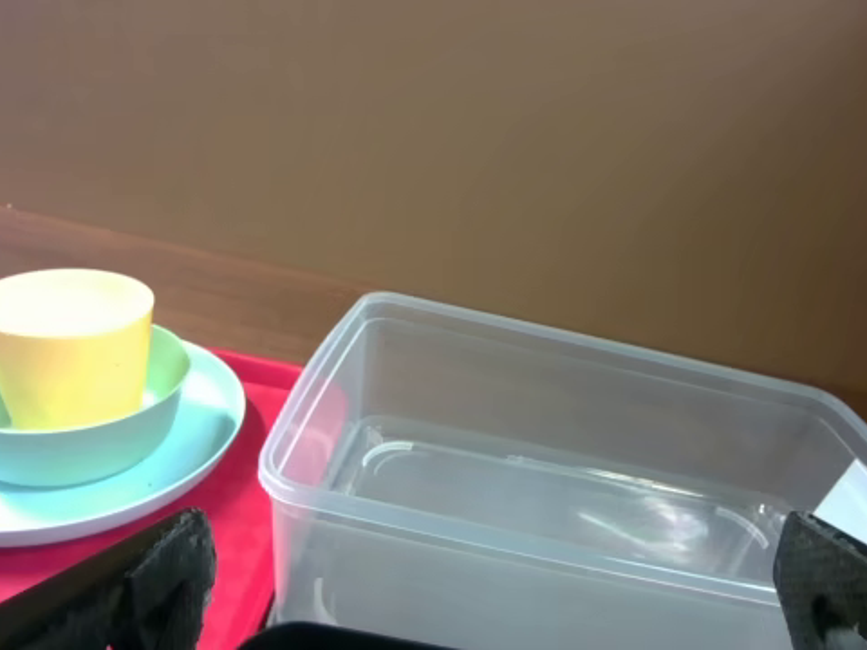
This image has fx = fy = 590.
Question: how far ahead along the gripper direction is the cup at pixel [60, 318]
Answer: Approximately 18.4 centimeters.

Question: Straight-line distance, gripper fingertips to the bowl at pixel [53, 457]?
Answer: approx 28.0 centimeters

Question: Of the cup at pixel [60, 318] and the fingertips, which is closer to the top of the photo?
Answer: The cup at pixel [60, 318] is nearer the top of the photo than the fingertips.

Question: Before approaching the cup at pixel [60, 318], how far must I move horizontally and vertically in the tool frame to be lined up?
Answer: The sideways and vertical offset from the gripper's axis to the cup at pixel [60, 318] is 21.2 centimeters to the left and 4.4 centimeters down.

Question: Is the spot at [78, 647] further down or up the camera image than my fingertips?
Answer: In the camera image, the spot at [78, 647] appears further down.

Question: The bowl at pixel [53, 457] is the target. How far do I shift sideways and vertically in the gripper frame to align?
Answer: It's 21.2 centimeters to the left and 10.2 centimeters down.

